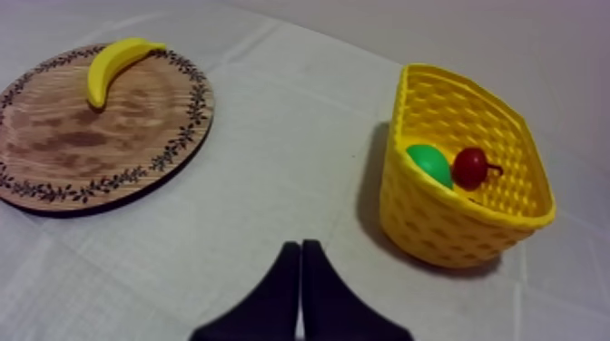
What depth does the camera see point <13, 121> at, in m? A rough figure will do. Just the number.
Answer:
0.31
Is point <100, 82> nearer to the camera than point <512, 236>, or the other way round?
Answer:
point <512, 236>
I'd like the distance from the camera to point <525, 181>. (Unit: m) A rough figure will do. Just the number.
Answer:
0.34
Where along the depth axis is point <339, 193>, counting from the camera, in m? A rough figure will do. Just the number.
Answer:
0.37
